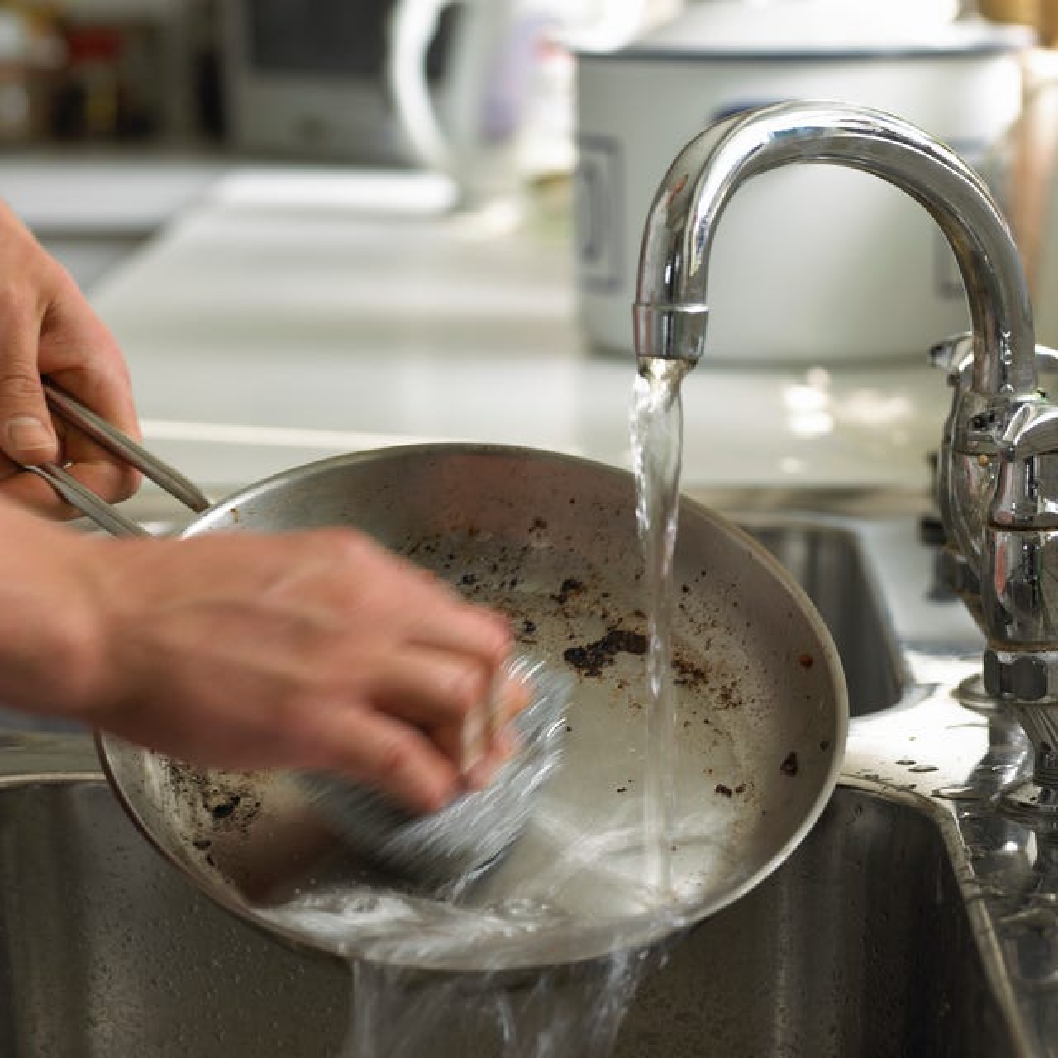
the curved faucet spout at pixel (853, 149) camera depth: 39.9in.
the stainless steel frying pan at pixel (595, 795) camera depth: 43.4in.
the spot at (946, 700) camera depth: 46.5in.
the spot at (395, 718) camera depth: 35.4in.
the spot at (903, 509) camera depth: 55.6in.
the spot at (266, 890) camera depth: 41.1in.
